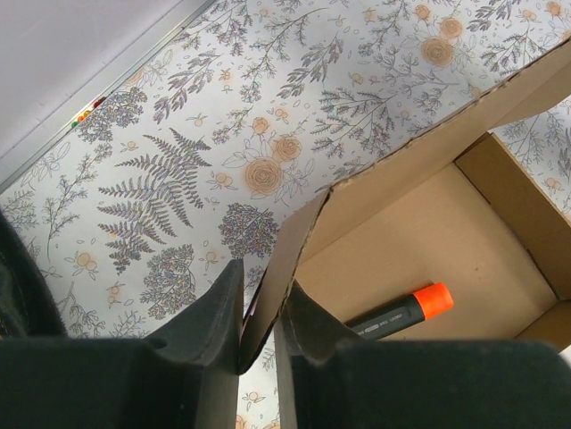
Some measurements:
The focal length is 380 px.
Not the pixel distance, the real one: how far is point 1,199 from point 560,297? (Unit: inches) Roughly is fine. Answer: 22 inches
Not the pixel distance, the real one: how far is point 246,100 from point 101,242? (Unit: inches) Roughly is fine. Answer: 8 inches
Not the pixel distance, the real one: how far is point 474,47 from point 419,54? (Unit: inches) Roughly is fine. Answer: 3 inches
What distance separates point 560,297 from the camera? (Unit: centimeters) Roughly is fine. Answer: 39 centimeters
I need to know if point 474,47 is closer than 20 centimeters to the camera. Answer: no
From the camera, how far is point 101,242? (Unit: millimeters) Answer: 363 millimeters
